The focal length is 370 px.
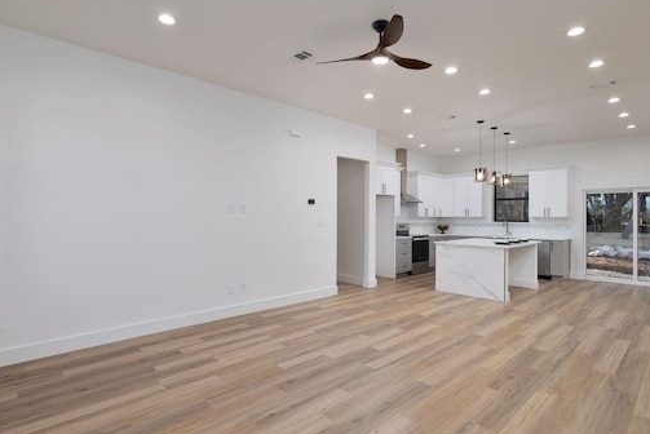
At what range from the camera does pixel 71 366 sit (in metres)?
3.25

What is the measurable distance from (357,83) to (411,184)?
4.81m

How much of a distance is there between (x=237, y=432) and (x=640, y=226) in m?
8.47

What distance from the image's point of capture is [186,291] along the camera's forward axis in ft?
14.4

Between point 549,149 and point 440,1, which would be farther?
point 549,149

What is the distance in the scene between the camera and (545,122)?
621 centimetres

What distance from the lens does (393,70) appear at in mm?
4108

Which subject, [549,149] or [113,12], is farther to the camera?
[549,149]

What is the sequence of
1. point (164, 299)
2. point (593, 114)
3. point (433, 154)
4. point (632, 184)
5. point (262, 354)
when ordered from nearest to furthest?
point (262, 354) < point (164, 299) < point (593, 114) < point (632, 184) < point (433, 154)

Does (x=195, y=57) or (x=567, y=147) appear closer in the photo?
(x=195, y=57)

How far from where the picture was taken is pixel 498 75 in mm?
4238

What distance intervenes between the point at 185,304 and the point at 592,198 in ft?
27.0

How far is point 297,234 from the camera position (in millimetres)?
5616

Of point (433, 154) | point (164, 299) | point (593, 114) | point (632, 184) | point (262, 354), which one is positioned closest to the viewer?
point (262, 354)

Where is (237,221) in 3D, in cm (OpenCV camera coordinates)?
(-116, 6, 488)

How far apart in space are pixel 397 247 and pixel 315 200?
287 cm

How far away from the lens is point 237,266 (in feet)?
16.0

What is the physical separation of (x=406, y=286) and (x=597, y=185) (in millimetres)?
4586

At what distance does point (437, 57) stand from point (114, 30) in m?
3.09

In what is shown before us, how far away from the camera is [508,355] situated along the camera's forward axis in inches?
137

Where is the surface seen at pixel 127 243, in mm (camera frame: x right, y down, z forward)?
(-2116, 286, 3953)

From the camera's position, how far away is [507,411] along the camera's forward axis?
8.20ft

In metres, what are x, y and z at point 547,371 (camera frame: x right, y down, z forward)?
(1.92, 1.33, 3.15)
